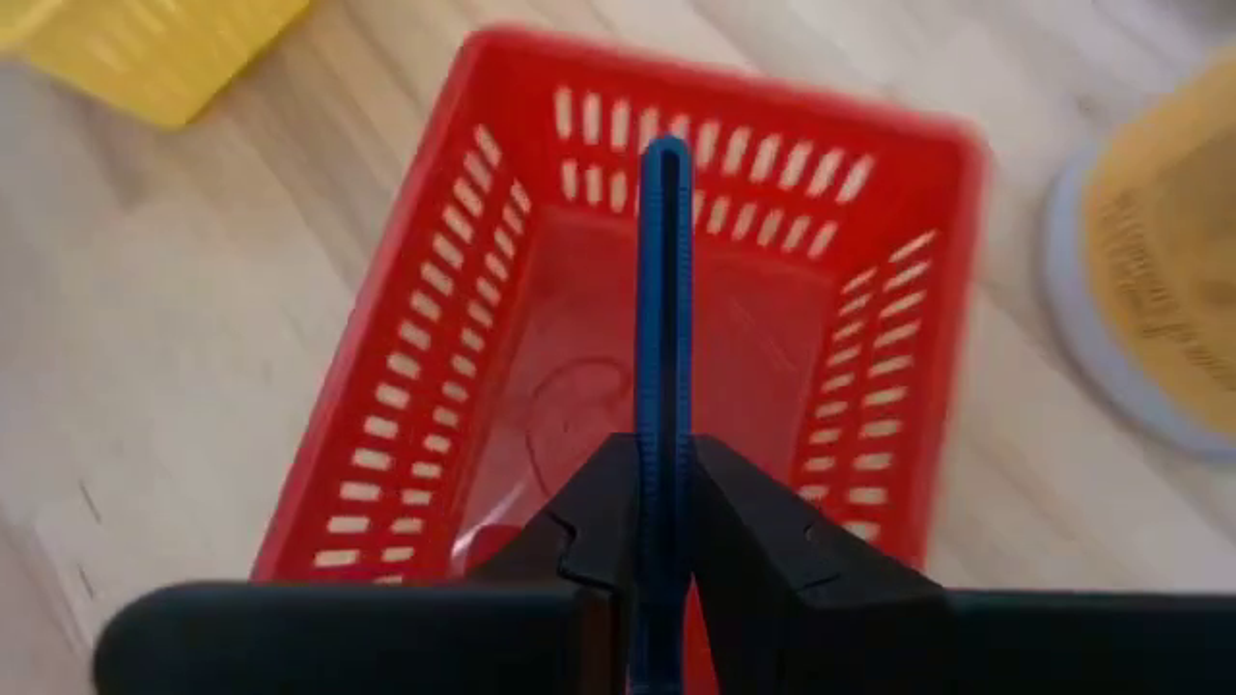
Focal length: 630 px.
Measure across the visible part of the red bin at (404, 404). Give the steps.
Actual span ≈ 11.4 cm
Edge pixels: (358, 298), (949, 397)
Apparent span = √((949 − 358)² + (397 − 298)²) = 599 px
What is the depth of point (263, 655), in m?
0.034
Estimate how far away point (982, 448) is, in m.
0.166
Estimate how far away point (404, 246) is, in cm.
12.7
